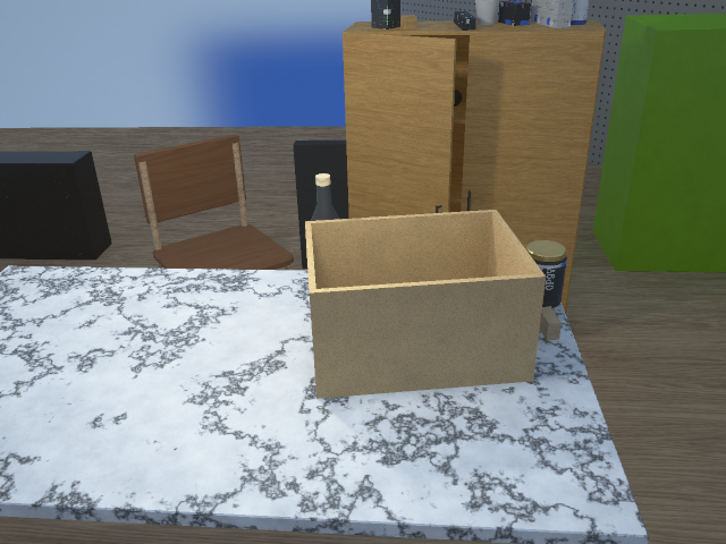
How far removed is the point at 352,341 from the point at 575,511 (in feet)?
1.432

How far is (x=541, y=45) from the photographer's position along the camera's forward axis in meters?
2.218

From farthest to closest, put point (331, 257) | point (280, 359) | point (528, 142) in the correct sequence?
point (528, 142) → point (331, 257) → point (280, 359)

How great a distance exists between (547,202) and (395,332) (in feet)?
5.000

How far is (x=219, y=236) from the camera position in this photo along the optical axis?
8.841 feet

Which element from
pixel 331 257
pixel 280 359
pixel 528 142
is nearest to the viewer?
pixel 280 359

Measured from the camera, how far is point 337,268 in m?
1.387

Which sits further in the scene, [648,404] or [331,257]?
[648,404]

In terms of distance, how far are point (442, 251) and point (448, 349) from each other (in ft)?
0.974

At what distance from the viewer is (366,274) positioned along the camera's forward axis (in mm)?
1402

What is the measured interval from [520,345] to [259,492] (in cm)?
51.6

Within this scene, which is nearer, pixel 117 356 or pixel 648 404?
pixel 117 356

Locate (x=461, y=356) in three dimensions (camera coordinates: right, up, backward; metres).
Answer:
(0.175, -0.151, -1.170)

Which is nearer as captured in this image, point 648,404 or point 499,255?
point 499,255

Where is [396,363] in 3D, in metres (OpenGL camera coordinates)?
(0.059, -0.162, -1.163)

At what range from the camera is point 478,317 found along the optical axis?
1135 mm

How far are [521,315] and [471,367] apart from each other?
13.2 centimetres

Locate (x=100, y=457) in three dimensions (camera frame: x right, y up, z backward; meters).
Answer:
(-0.428, -0.302, -1.061)

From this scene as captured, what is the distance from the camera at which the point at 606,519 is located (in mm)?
931

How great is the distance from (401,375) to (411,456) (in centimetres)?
16.8

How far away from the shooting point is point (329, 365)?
115.0cm

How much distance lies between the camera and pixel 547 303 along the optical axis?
1418 millimetres

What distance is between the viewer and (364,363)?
1156mm
